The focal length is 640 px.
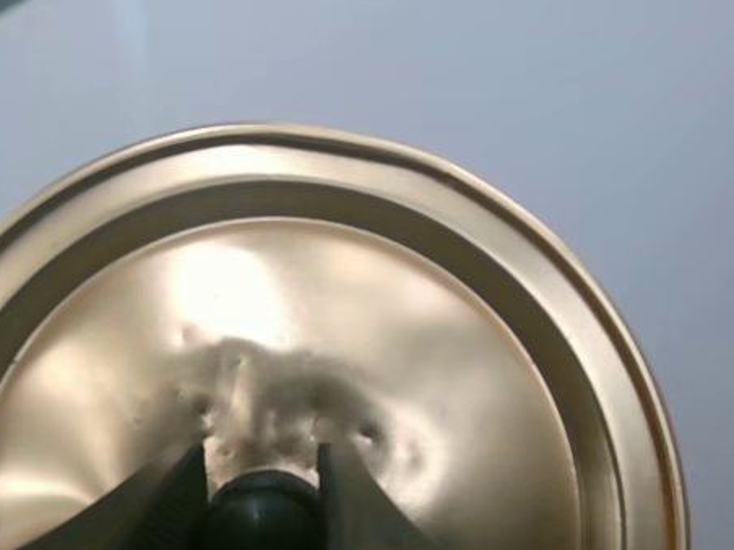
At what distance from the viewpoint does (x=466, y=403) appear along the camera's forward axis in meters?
0.141

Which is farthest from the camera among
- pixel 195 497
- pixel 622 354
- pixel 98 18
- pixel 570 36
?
pixel 570 36

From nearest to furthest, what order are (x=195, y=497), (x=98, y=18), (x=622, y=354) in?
(x=195, y=497), (x=622, y=354), (x=98, y=18)

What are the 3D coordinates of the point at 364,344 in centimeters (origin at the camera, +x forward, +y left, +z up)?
(14.1, 0.1, -1.6)

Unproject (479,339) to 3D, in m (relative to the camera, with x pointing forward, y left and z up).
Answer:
(0.143, -0.025, -0.015)

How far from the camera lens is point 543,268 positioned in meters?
0.140

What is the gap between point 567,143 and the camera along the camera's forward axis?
36.6cm

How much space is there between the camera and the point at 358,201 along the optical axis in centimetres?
14.1

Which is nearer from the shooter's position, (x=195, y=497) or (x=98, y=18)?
(x=195, y=497)

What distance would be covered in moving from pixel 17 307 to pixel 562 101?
311 millimetres

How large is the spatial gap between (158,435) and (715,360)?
0.346 meters

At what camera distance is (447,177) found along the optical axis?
141mm

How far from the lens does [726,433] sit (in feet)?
1.230

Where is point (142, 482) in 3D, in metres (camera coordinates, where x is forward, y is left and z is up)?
(0.103, 0.038, -0.035)

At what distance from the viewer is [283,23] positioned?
0.327 meters

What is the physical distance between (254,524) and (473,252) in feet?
0.238

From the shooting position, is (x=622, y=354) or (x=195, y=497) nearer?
(x=195, y=497)

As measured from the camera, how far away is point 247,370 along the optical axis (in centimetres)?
13.9

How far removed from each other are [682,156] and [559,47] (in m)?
0.097

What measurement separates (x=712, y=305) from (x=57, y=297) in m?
0.361

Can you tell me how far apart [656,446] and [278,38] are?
27.0 centimetres

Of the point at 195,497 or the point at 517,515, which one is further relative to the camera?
the point at 517,515

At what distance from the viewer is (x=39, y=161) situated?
316 millimetres
